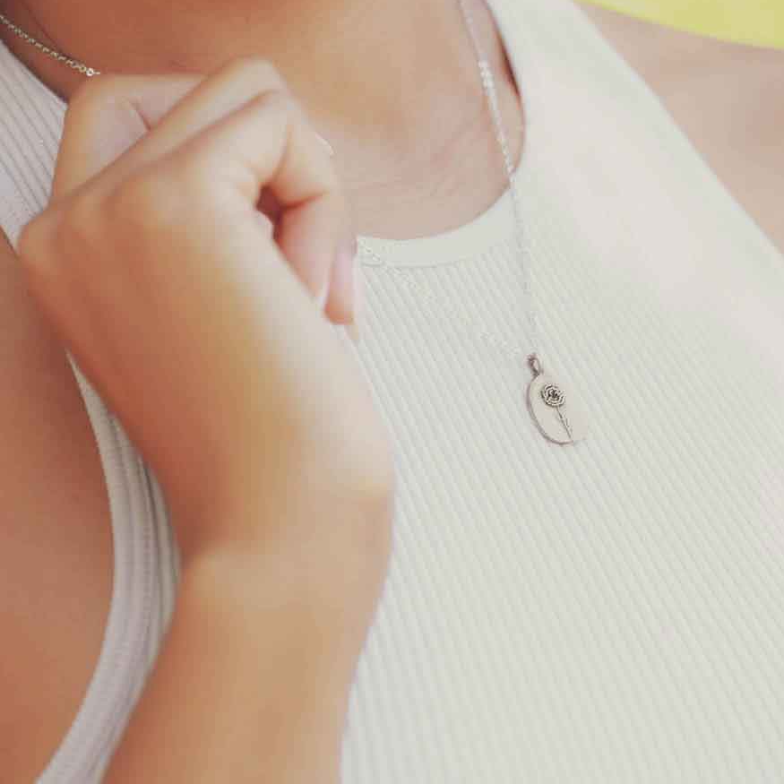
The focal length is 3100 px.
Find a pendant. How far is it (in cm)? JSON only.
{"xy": [549, 407], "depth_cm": 68.5}
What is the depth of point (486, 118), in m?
0.761
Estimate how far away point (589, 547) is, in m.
0.662
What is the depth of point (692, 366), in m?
0.716
